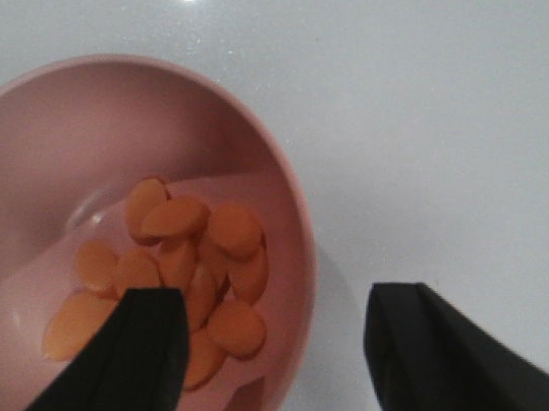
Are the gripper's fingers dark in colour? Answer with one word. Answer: Yes
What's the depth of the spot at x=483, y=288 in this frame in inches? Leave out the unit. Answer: 7.9
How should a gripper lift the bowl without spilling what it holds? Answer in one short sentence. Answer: Grip it firmly by the rim and keep it level while lifting slowly.
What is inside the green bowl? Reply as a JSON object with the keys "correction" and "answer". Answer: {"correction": "The bowl is pink, not green.", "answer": "small orange pieces"}
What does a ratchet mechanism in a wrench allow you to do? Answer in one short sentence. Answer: It lets you keep turning a fastener in one direction without removing and resetting the wrench.
